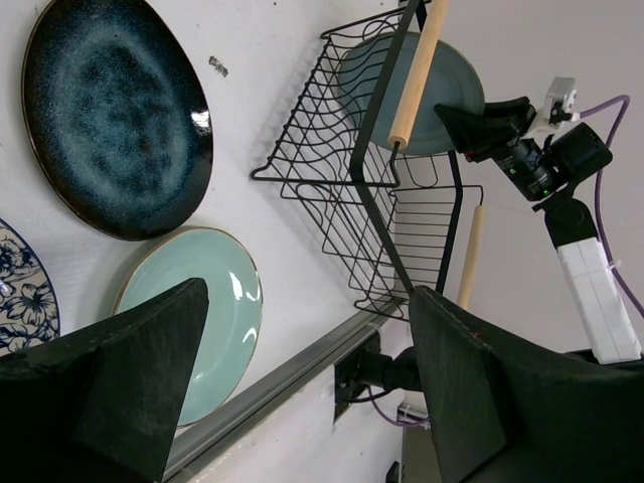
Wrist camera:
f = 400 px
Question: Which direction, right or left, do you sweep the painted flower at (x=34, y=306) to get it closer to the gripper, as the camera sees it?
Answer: right

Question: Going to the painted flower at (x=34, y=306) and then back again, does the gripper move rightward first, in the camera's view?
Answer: no

